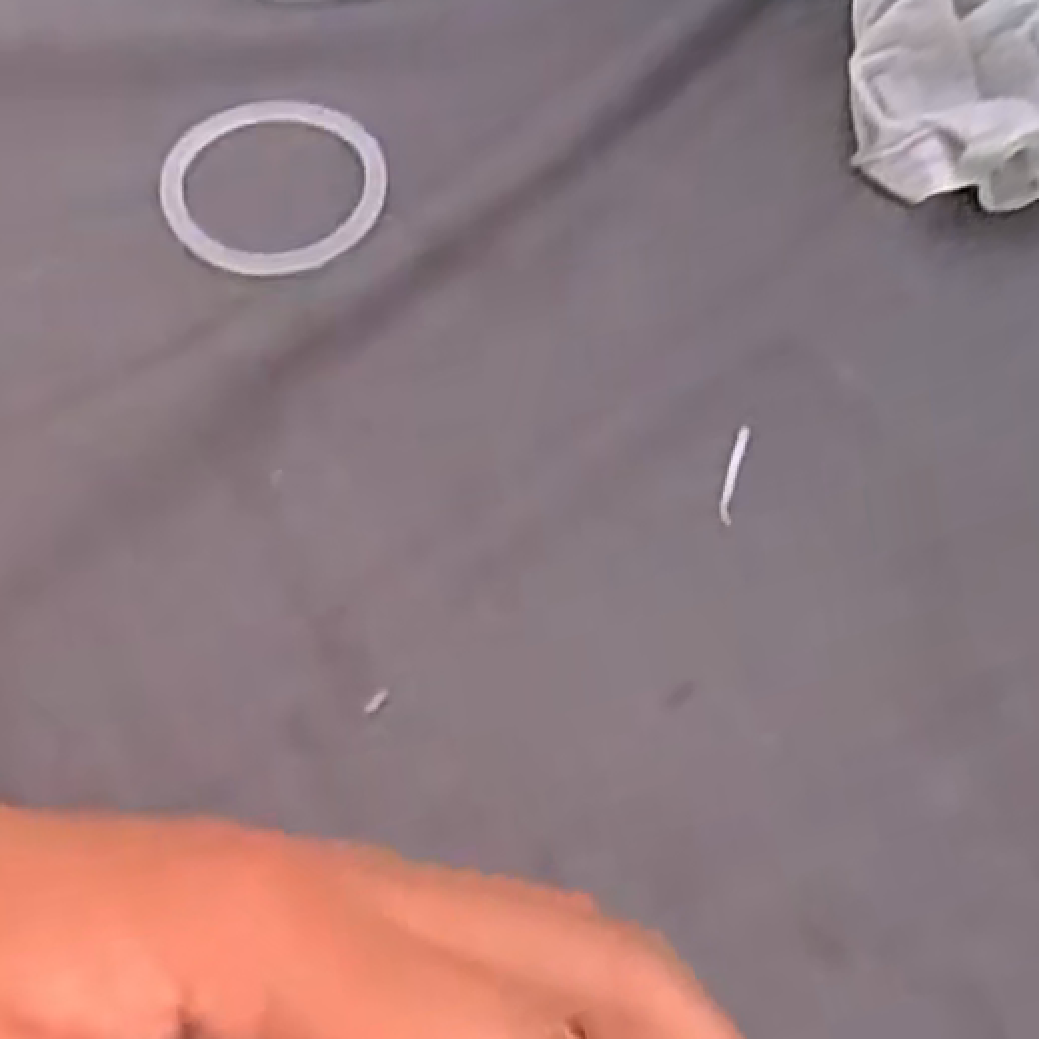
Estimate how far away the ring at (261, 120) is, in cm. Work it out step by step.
Opposite edges: (157, 189), (388, 189)
Real size ≈ 5.8 cm
Size in the image = 388 - 157 = 231 px
Focal length ≈ 1420 px
Distance = focal length * real size / size in the image = 1420 * 5.8 / 231 = 35.7 cm
